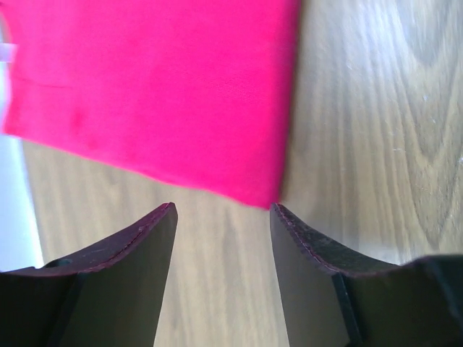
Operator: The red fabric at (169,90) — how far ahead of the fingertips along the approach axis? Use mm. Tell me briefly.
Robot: 100 millimeters along the approach axis.
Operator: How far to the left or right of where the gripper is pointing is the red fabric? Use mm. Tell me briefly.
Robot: 41 millimeters left, approximately.
